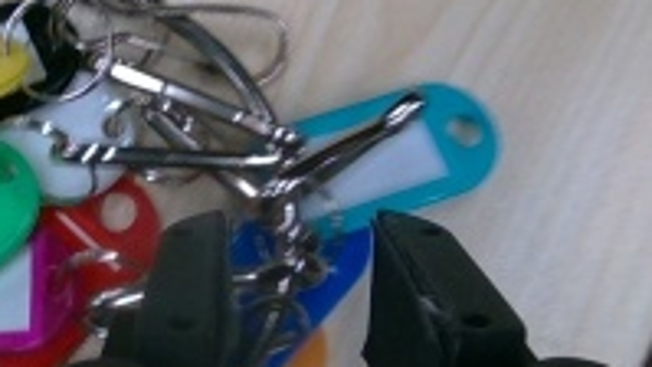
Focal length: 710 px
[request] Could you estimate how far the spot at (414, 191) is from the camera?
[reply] The spot at (414, 191) lies at roughly 12.8 cm from the camera.
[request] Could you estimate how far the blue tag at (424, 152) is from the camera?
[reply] The blue tag at (424, 152) lies at roughly 13.0 cm from the camera.
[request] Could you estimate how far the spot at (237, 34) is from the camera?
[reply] The spot at (237, 34) lies at roughly 13.0 cm from the camera.
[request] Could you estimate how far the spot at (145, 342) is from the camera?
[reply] The spot at (145, 342) lies at roughly 7.1 cm from the camera.
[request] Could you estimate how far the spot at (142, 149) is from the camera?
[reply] The spot at (142, 149) lies at roughly 11.6 cm from the camera.
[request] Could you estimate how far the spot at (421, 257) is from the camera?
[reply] The spot at (421, 257) lies at roughly 9.1 cm from the camera.
